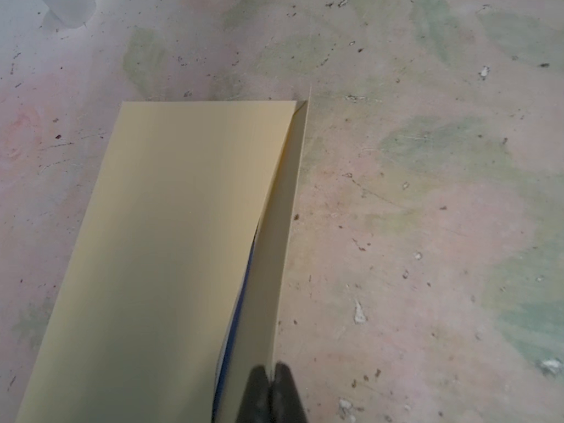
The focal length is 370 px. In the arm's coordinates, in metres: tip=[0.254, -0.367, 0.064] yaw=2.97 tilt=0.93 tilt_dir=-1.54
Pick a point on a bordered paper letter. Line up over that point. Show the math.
Bordered paper letter: pixel (236, 309)
Spot straight below the gripper: (299, 371)
Gap right in the picture ~ -0.025 m
Gap up in the picture ~ 0.021 m
Picture right, in the arm's axes = (cos(yaw), sin(yaw)) = (cos(2.97), sin(2.97)) = (-0.985, 0.171)
Picture up, in the arm's axes = (-sin(yaw), cos(yaw)) = (-0.171, -0.985)
Move = gap right * picture right + gap up * picture up = -0.025 * (-0.985, 0.171) + 0.021 * (-0.171, -0.985) = (0.021, -0.025) m
New position = tip + move = (0.254, -0.367) + (0.021, -0.025) = (0.275, -0.392) m
Distance to move = sqrt(0.021**2 + (-0.025)**2) = 0.033 m
Lined up before moving (within 0.02 m)? 0.033 >= 0.02, so no
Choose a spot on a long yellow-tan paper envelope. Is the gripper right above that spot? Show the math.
Long yellow-tan paper envelope: pixel (165, 263)
Spot straight below the gripper: (299, 371)
Gap right in the picture ~ -0.060 m
Gap up in the picture ~ 0.040 m
Picture right, in the arm's axes = (cos(yaw), sin(yaw)) = (cos(2.97), sin(2.97)) = (-0.985, 0.171)
Picture up, in the arm's axes = (-sin(yaw), cos(yaw)) = (-0.171, -0.985)
Move = gap right * picture right + gap up * picture up = -0.060 * (-0.985, 0.171) + 0.040 * (-0.171, -0.985) = (0.052, -0.050) m
New position = tip + move = (0.254, -0.367) + (0.052, -0.050) = (0.306, -0.417) m
Distance to move = sqrt(0.052**2 + (-0.050)**2) = 0.072 m
Lined up (within 0.02 m)? 0.072 >= 0.02, so no
